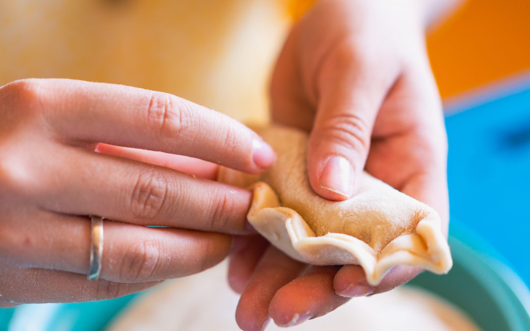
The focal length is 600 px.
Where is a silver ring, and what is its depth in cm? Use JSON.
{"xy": [95, 246], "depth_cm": 19.6}
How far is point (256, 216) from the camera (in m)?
0.22
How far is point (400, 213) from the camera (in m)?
0.20
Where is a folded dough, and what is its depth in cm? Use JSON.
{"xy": [342, 222], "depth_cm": 20.4}
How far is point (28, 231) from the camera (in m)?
0.19
